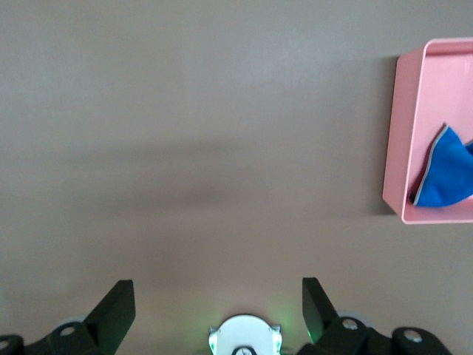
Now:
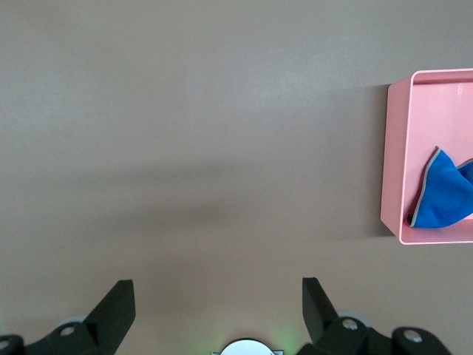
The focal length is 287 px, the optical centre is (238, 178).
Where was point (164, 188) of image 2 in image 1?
[161, 164]
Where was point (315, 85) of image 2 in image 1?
[319, 56]
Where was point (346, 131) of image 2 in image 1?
[351, 106]
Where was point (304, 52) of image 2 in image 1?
[309, 20]
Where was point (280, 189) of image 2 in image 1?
[281, 166]
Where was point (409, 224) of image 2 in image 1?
[411, 203]
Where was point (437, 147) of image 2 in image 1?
[444, 124]
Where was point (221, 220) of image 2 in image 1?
[219, 198]
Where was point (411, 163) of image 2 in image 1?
[417, 140]
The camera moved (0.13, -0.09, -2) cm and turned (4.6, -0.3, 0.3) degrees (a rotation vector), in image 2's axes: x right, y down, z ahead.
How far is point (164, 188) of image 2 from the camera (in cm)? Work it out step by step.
Same point in image 1: (161, 164)
Lens distortion: small
Without the rotation = (161, 164) rotated by (-4.6, 0.3, -0.3) degrees = (163, 187)
Shift in x = 163 - 164 = -1 px, too small to triangulate
Depth by eye ≈ 64.8 cm
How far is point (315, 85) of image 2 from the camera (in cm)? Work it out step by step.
Same point in image 1: (319, 56)
Lens distortion: small
Without the rotation = (319, 56) rotated by (-4.6, 0.3, -0.3) degrees = (318, 82)
Shift in x = 318 - 315 = 3 px, too small to triangulate
Depth by eye ≈ 59.3 cm
